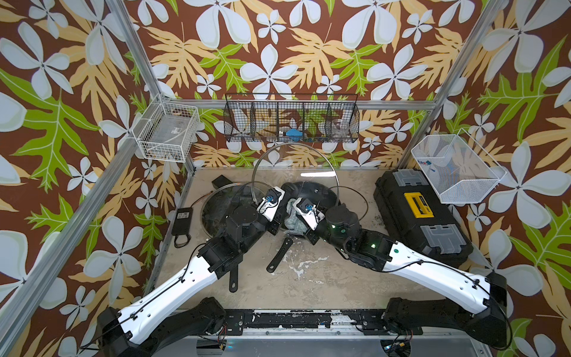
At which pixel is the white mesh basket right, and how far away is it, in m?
(459, 170), 0.835 m
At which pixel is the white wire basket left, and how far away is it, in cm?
(168, 131), 87.4 cm
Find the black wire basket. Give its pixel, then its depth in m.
(279, 118), 0.990 m
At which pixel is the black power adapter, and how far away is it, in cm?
(182, 226), 99.8 cm
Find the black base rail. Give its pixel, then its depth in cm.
(308, 321), 76.7 cm
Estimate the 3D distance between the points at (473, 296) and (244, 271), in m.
0.71
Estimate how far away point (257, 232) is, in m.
0.57
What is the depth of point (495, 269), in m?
0.69
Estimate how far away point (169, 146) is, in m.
0.77
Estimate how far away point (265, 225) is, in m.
0.59
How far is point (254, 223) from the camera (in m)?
0.49
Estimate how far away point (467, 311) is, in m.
0.43
